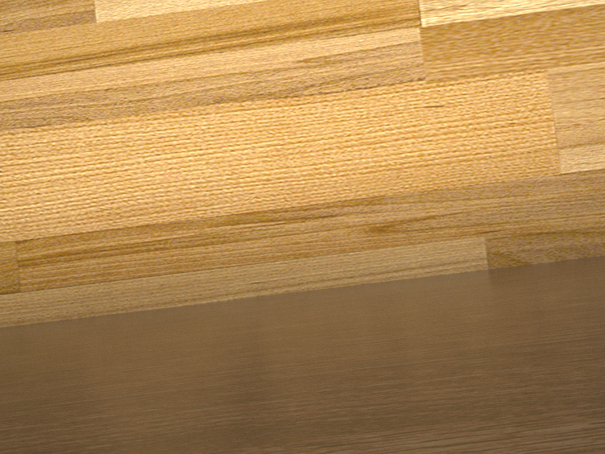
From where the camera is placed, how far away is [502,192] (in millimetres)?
1235

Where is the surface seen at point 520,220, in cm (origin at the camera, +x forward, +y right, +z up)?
(123, 38, 1)

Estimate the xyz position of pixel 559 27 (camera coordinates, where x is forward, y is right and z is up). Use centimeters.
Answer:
(123, 45, 35)

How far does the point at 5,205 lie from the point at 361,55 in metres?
0.68

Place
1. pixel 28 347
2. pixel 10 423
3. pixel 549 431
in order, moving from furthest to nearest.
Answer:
pixel 28 347 > pixel 10 423 > pixel 549 431

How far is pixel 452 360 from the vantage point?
52 centimetres

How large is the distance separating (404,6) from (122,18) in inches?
19.7

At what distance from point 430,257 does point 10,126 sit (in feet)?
2.56

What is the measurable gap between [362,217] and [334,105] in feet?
0.67

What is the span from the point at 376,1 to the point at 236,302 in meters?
0.58

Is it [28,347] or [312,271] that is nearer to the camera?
[28,347]

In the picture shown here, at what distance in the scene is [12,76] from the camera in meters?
1.28

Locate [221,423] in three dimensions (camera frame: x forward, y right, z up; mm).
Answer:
(429, -48, -117)

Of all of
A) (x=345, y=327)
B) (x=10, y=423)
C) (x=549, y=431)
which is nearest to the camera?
(x=549, y=431)

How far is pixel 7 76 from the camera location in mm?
1282

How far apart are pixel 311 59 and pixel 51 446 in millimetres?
944

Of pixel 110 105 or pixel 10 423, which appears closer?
pixel 10 423

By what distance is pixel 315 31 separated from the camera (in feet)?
4.11

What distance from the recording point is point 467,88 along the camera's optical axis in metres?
1.24

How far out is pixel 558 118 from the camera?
48.4 inches

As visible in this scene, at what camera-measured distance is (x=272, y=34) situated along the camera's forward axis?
49.5 inches

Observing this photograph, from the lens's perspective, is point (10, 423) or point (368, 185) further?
point (368, 185)

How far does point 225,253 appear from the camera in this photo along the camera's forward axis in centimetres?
126
